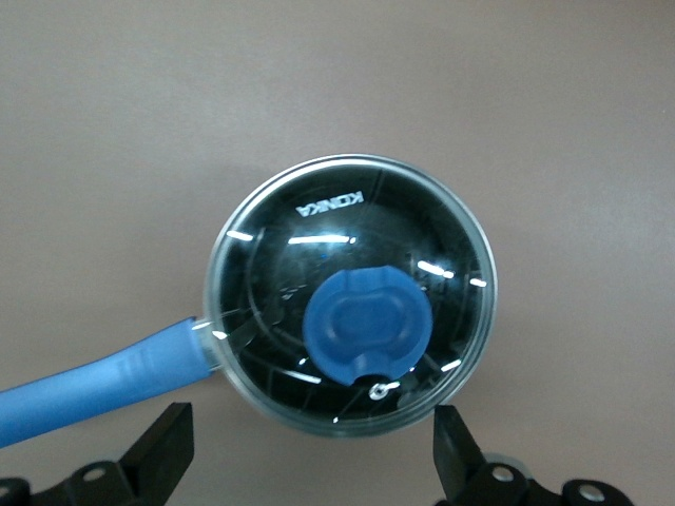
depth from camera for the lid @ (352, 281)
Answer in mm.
192
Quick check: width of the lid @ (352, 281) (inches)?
6.9
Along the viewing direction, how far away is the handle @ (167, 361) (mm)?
239
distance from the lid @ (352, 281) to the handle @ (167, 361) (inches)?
5.0
